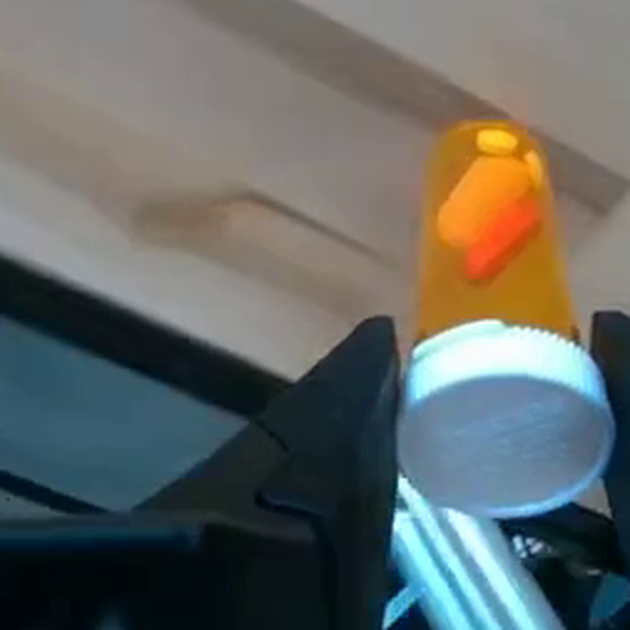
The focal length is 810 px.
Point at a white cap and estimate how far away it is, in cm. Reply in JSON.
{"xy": [504, 424], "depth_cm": 8.6}
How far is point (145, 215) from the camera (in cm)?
18.3
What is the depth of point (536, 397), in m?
0.084
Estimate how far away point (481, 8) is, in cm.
15.0
